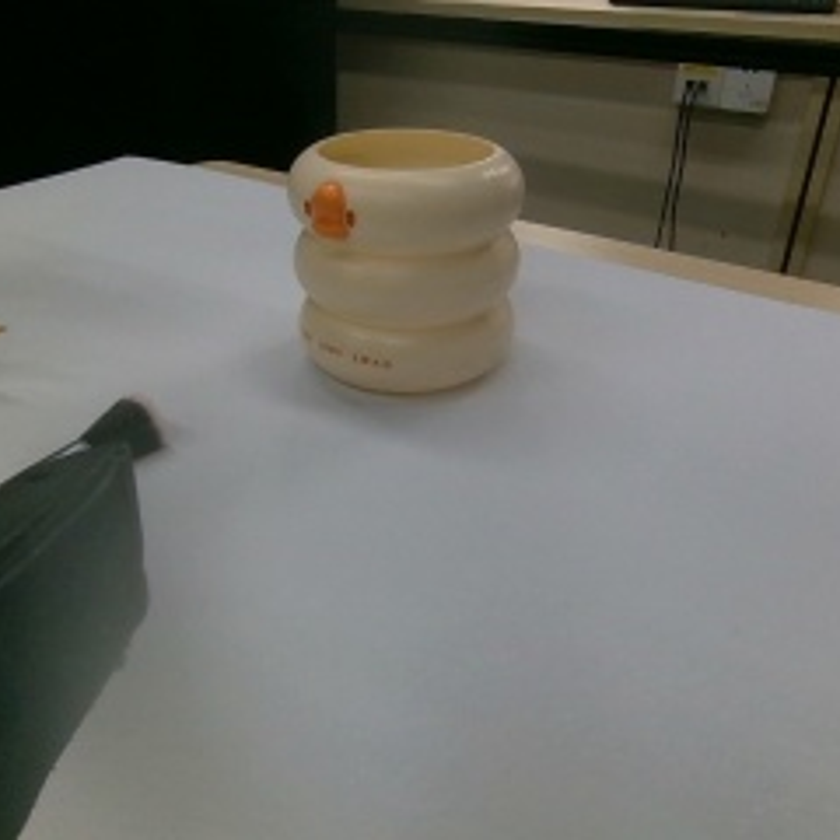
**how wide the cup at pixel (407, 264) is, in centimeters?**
The cup at pixel (407, 264): about 9.6 centimeters.

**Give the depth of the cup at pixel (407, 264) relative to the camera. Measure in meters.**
Estimated at 0.309 meters.

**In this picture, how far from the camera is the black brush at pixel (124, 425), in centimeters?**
About 29.7 centimeters from the camera.

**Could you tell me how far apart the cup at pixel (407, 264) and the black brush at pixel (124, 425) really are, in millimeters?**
That's roughly 129 millimeters.

